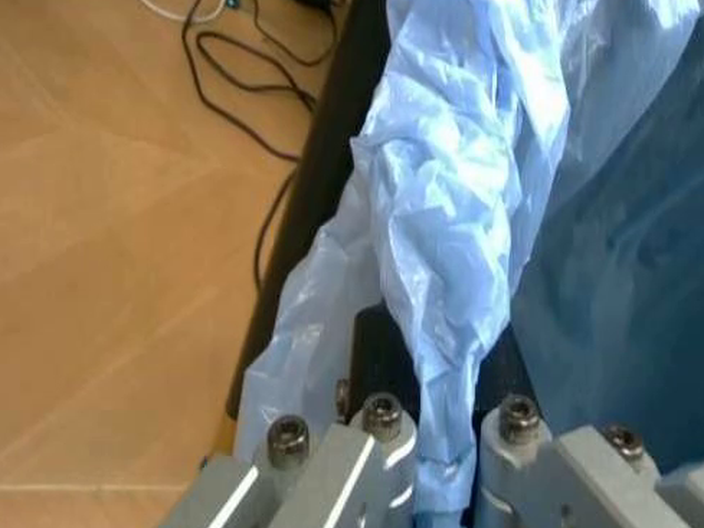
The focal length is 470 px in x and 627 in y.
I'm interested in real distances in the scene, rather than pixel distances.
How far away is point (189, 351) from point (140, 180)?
0.722ft

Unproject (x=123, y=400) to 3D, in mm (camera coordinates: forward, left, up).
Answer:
(523, 248, -113)

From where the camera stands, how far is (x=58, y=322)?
0.541 meters

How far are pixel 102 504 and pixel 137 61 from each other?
0.552 meters

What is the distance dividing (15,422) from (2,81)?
39.7 centimetres

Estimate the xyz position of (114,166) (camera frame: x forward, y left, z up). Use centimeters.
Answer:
(68.1, 32.9, 10.1)

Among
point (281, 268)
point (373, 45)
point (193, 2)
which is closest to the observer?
point (373, 45)

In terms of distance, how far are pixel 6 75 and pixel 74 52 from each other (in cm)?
10.0

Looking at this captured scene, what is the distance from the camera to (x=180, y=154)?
0.736 metres

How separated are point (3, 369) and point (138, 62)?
0.448 m

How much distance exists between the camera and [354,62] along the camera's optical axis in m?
0.282

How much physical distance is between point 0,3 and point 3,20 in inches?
1.32

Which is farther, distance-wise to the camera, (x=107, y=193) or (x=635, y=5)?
(x=107, y=193)

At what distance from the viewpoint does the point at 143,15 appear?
86.9cm

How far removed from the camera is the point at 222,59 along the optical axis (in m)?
0.891

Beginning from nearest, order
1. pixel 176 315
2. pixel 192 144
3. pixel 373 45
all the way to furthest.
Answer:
1. pixel 373 45
2. pixel 176 315
3. pixel 192 144

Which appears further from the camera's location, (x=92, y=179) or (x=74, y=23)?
(x=74, y=23)

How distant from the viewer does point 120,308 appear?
57.6cm

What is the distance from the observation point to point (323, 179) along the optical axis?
12.58 inches

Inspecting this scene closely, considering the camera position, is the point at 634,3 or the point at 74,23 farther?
the point at 74,23

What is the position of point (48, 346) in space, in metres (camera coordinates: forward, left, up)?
(0.525, 0.327, -0.068)

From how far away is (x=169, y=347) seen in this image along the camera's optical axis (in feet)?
1.878

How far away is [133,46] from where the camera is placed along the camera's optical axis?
819mm
